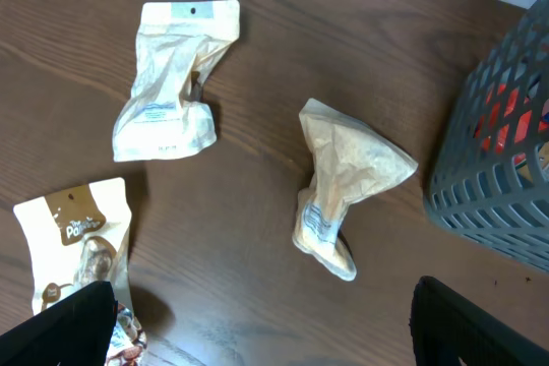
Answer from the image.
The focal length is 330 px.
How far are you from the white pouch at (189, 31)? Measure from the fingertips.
417 millimetres

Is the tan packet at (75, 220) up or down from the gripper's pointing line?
down

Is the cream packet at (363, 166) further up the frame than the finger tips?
yes

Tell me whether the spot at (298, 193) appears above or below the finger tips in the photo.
above

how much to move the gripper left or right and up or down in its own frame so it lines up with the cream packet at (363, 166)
right 141 millimetres and down 78 millimetres

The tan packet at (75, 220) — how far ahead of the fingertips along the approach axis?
263 millimetres

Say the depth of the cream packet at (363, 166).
384 millimetres

